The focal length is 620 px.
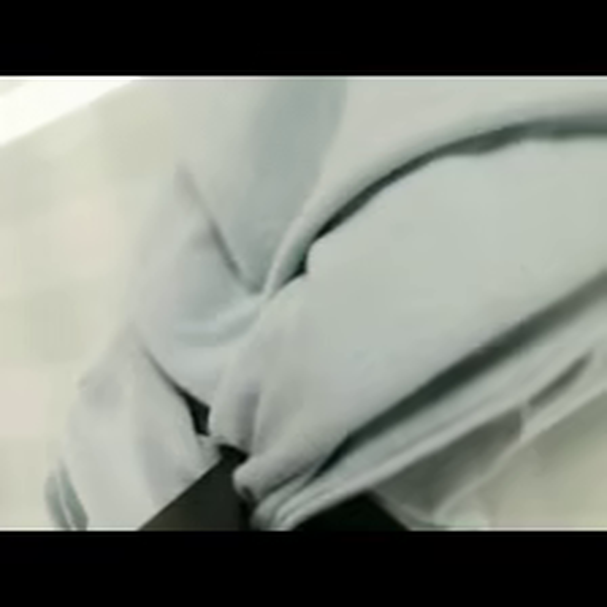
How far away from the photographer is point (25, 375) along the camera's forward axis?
1.161ft

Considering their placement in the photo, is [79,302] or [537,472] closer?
[537,472]

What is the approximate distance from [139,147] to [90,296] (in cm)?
8.2

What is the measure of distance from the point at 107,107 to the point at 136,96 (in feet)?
0.069

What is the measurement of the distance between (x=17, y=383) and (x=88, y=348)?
58 millimetres

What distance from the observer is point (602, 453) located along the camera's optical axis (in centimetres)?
21.5

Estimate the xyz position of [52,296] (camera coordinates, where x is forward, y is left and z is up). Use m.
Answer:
(0.344, 0.117, 0.022)

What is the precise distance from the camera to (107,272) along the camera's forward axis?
1.066 feet

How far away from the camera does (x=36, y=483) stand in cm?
34.9

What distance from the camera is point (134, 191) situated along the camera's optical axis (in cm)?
31.6

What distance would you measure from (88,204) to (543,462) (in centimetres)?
25.1

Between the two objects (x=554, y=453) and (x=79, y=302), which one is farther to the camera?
(x=79, y=302)

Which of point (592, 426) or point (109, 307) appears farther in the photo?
point (109, 307)

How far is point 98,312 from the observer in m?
0.327

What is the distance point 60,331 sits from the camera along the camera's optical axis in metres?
0.339

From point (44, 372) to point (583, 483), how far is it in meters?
0.269

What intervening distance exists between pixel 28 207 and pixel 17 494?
0.164m

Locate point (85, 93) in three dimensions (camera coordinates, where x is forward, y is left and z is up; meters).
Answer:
(0.332, 0.095, 0.130)

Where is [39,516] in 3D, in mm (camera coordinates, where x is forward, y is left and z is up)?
(348, 125, -100)

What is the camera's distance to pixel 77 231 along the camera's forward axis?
335 mm

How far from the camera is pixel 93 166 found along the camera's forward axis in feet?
1.081
